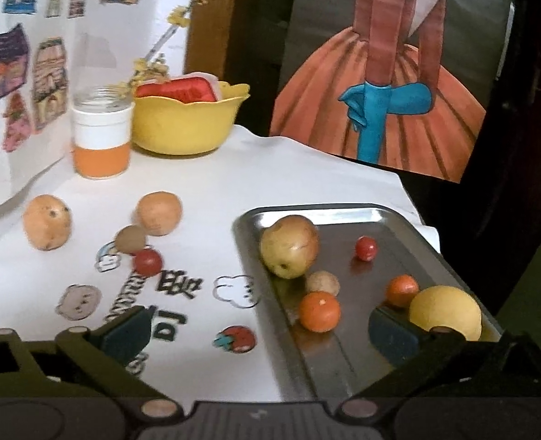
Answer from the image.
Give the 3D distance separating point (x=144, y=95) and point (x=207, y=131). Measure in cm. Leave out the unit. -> 11.4
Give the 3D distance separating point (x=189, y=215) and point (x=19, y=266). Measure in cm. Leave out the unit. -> 19.1
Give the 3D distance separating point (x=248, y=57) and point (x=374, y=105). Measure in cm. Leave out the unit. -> 34.5
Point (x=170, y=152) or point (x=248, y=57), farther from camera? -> point (x=248, y=57)
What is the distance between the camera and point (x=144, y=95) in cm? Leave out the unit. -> 45.9
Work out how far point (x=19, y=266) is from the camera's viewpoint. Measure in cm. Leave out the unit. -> 24.2
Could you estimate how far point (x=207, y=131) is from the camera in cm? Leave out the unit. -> 47.0
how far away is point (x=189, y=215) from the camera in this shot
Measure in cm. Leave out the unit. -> 37.2
